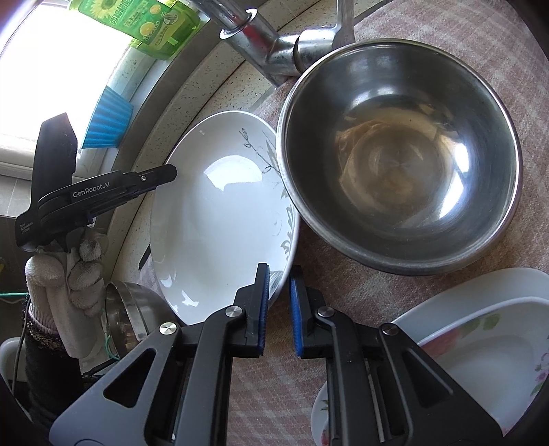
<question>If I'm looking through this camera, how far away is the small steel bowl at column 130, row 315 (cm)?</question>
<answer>14 cm</answer>
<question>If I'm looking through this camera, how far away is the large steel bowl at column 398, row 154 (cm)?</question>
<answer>10 cm</answer>
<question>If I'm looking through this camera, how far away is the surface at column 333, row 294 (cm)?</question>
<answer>13 cm</answer>
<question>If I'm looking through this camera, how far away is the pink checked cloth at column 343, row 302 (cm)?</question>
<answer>12 cm</answer>
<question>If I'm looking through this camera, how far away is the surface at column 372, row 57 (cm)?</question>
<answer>8 cm</answer>
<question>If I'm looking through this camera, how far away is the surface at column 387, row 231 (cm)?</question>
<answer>9 cm</answer>
